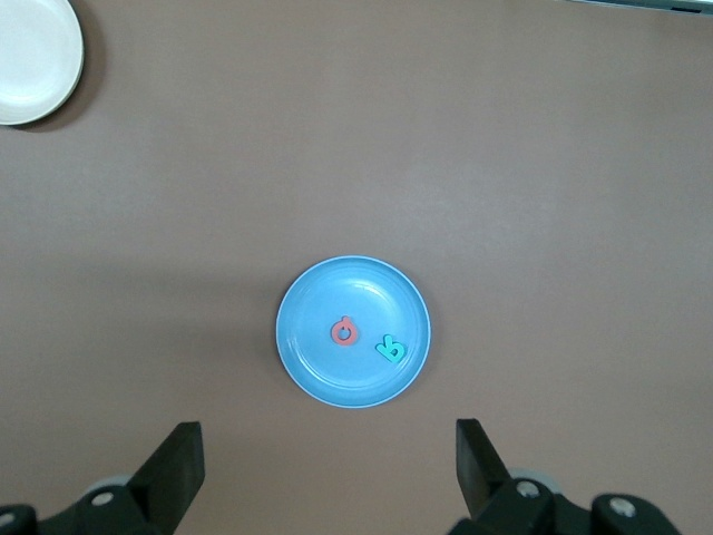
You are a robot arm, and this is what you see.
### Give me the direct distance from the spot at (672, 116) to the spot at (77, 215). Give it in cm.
about 79.1 centimetres

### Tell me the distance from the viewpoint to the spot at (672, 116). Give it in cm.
about 55.0 centimetres

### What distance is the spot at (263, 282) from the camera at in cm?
about 57.2 centimetres

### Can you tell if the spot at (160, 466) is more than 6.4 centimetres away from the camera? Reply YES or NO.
YES

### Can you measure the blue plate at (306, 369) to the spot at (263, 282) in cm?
about 12.8 centimetres

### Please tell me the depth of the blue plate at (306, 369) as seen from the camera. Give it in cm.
about 56.6 centimetres

